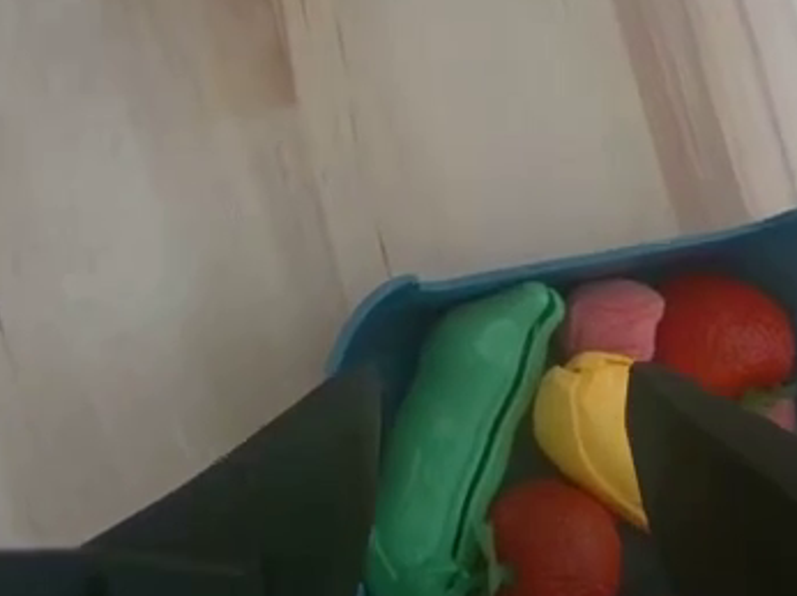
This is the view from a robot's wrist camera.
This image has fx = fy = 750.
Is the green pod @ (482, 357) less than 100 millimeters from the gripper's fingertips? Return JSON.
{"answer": true}
